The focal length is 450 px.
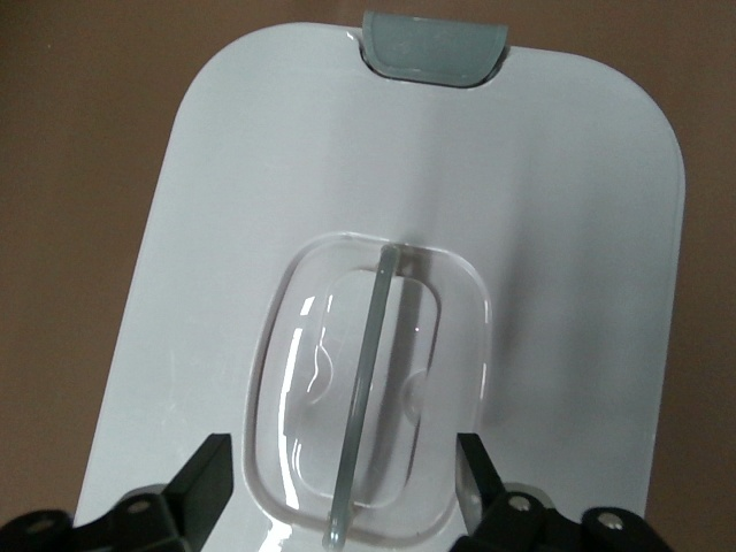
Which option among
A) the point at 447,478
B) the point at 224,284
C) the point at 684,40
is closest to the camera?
the point at 447,478

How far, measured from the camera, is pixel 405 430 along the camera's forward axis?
0.21 metres

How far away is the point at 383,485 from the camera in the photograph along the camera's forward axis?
0.669ft

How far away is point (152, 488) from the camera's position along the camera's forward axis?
0.15 metres

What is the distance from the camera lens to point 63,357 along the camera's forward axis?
0.30 meters

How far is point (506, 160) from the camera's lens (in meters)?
0.22

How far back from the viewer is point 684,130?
10.37 inches

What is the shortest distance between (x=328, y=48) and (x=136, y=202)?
6.40 inches

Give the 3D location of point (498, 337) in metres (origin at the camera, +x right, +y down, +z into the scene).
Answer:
(0.060, 0.027, 0.212)

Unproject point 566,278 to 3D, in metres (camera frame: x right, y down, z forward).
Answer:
(0.092, -0.001, 0.211)

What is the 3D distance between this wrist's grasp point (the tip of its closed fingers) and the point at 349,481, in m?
0.04

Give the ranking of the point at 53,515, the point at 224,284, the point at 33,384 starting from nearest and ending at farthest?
the point at 53,515 < the point at 224,284 < the point at 33,384

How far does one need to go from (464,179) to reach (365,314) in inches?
3.31

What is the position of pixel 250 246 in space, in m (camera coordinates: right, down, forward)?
(-0.064, -0.018, 0.233)

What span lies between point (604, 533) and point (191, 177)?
0.24 m

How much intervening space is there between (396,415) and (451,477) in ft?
0.12

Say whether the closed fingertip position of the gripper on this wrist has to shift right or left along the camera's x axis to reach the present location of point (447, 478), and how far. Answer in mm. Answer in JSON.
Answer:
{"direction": "right", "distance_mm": 45}

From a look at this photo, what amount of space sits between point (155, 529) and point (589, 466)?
0.18 metres

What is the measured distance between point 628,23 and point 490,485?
0.30 meters

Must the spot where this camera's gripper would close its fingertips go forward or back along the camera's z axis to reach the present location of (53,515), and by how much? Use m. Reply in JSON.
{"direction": "back", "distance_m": 0.060}

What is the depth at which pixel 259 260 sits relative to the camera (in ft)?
0.76

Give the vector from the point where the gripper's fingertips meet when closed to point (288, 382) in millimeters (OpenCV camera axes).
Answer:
(-30, -13, 51)

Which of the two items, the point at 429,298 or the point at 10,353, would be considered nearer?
the point at 429,298

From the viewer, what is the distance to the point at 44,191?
12.23 inches

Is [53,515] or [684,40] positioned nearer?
[53,515]

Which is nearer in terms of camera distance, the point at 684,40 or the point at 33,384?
the point at 684,40

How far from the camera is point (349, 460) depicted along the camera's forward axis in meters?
0.20
